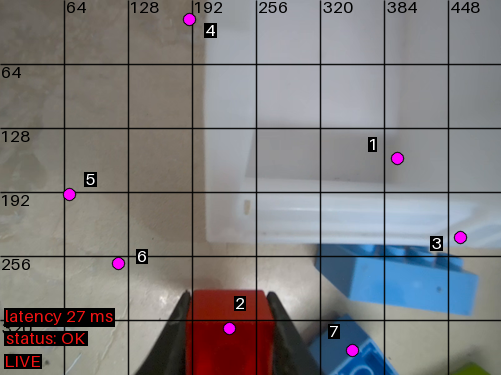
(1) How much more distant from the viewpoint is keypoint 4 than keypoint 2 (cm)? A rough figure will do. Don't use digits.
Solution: four centimetres
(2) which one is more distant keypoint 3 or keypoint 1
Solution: keypoint 1
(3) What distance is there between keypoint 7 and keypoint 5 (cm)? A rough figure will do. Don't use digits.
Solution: seventeen centimetres
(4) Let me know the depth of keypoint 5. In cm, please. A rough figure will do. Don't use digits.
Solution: ten centimetres
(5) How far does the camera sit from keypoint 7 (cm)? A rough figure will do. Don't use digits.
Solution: twelve centimetres
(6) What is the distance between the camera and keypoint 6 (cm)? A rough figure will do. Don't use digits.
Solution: eleven centimetres
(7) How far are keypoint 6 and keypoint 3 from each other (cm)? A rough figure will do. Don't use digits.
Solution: sixteen centimetres
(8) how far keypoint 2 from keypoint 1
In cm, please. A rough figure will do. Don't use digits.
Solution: twelve centimetres
